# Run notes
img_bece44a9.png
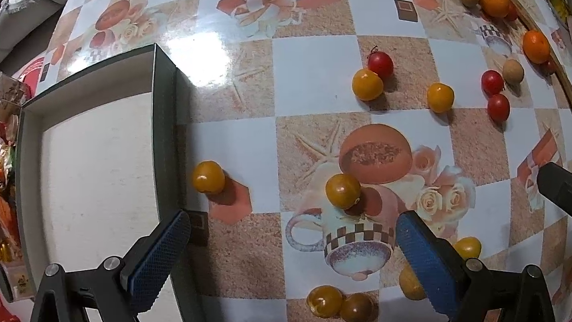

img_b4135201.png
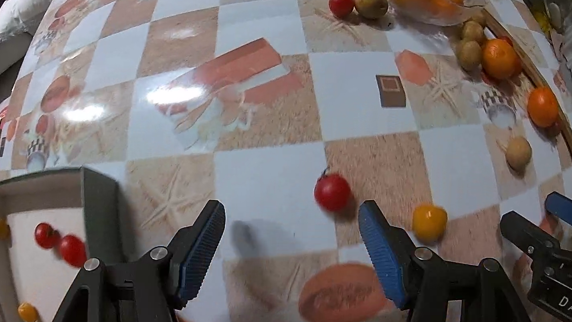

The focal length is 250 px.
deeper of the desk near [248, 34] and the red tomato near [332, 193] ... The desk
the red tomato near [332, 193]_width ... 0.019 m
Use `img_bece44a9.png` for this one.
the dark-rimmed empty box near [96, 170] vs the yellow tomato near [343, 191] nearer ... The yellow tomato
